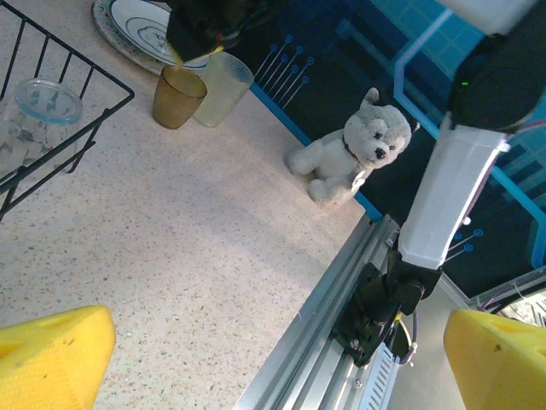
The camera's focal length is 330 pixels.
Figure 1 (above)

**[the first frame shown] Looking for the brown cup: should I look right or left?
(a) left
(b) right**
a

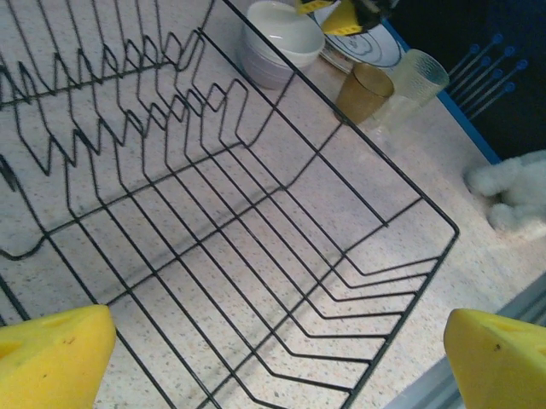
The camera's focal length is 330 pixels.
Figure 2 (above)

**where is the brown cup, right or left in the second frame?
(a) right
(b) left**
a

